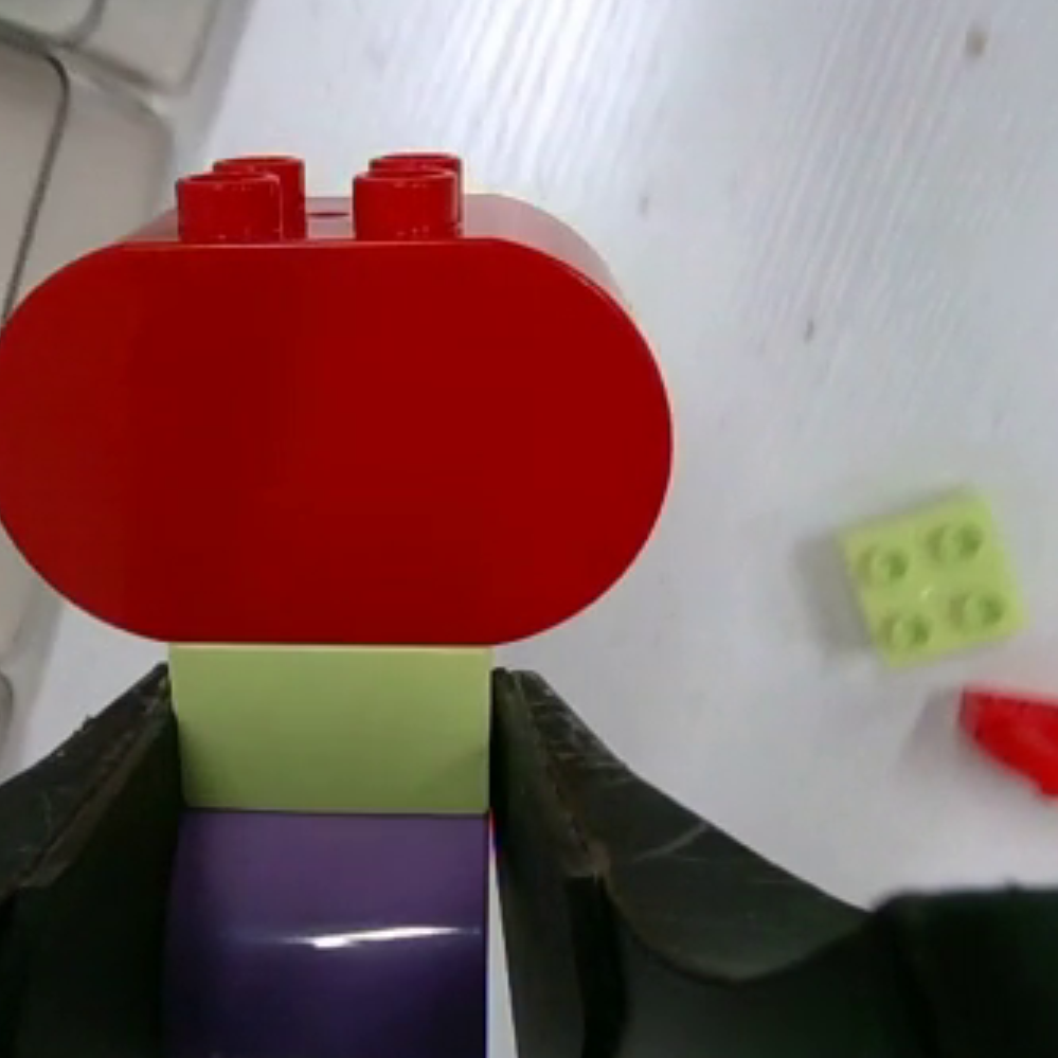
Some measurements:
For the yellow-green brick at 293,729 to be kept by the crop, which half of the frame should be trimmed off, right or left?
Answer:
right
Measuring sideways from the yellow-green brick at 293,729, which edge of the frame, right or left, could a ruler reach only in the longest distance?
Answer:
right
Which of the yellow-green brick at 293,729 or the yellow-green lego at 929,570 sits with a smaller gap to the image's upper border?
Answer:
the yellow-green lego
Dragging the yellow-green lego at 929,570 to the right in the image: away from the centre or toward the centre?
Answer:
away from the centre
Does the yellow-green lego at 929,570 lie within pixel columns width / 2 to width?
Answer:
yes
